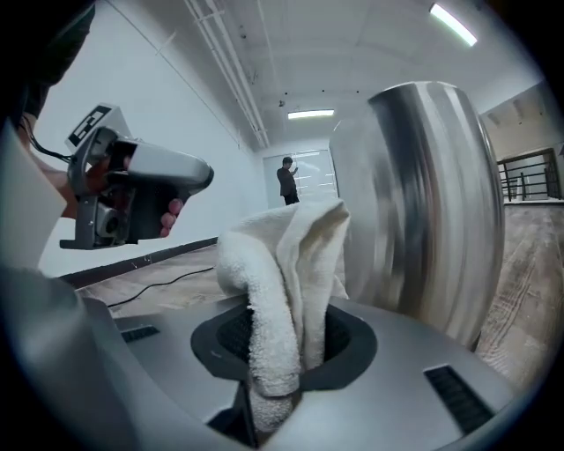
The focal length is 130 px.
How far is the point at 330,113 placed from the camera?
2.64 meters

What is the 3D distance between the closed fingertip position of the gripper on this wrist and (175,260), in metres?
1.10

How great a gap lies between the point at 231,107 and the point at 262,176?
84.09 inches

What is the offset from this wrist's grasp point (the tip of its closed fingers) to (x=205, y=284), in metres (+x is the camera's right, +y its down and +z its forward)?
(-0.273, 0.152, 0.312)

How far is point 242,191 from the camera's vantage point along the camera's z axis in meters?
2.81

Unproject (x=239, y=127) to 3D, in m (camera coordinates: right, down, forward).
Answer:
(-1.089, -2.467, 2.738)

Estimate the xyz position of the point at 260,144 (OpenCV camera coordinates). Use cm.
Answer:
(-71.6, -256.0, 371.2)

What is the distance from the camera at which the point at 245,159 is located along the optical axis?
3.10 metres

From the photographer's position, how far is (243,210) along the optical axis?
278.6 centimetres

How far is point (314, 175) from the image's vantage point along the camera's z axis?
12.743 ft

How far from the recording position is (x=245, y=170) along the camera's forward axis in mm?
3086

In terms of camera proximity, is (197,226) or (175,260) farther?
(197,226)

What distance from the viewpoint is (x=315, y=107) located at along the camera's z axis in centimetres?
301.5

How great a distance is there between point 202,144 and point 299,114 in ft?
8.33

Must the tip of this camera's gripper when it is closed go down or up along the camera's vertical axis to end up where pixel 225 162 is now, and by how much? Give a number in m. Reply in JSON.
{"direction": "up", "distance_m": 1.207}

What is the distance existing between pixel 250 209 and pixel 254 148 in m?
2.25

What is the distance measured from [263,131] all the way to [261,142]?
1.764 ft

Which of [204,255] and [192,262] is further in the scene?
[204,255]

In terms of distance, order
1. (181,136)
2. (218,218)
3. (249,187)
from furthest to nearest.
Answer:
(249,187)
(218,218)
(181,136)

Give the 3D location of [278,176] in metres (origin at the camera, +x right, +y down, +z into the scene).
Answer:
(-0.094, -1.041, 2.626)

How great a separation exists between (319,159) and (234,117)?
8.752 feet

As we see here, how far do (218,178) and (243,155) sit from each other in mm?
1517

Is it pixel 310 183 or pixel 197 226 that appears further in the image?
pixel 310 183

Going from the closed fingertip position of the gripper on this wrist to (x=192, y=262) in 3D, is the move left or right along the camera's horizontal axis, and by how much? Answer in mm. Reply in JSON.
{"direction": "left", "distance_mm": 584}

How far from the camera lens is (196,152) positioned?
139.2 centimetres

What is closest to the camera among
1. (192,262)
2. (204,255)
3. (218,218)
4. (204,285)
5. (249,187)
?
(204,285)

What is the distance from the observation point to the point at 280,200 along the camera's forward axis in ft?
13.28
